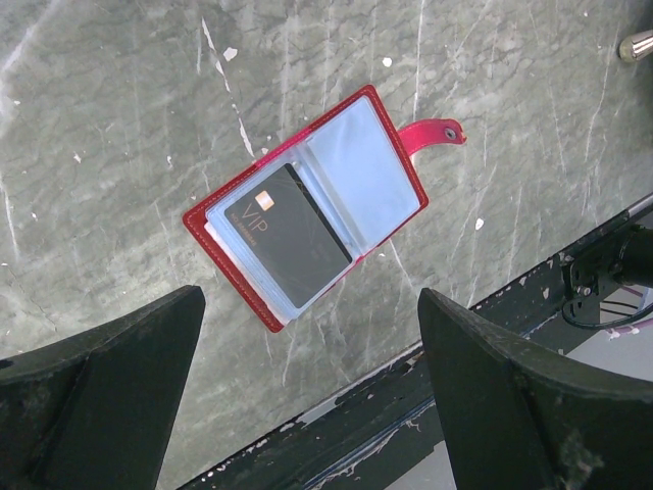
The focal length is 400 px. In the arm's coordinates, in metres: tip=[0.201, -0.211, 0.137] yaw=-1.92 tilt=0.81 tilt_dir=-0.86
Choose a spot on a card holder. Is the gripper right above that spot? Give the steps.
Card holder: pixel (289, 227)
Spot straight below the gripper: (246, 247)
Gap right in the image ≈ 0.029 m
Gap up in the image ≈ 0.012 m
Image right, in the arm's axes = (cos(yaw), sin(yaw)) = (cos(-1.92), sin(-1.92)) = (-0.342, -0.940)
Image up, in the arm's axes = (-sin(yaw), cos(yaw)) = (0.940, -0.342)
Move = gap right * image right + gap up * image up = 0.029 * (-0.342, -0.940) + 0.012 * (0.940, -0.342) = (0.001, -0.031) m
Target = tip + move = (0.201, -0.211) + (0.001, -0.031) = (0.202, -0.242) m
Length of the move = sqrt(0.001^2 + (-0.031)^2) = 0.031 m
Lined up (within 0.02 m)? 0.031 >= 0.02, so no
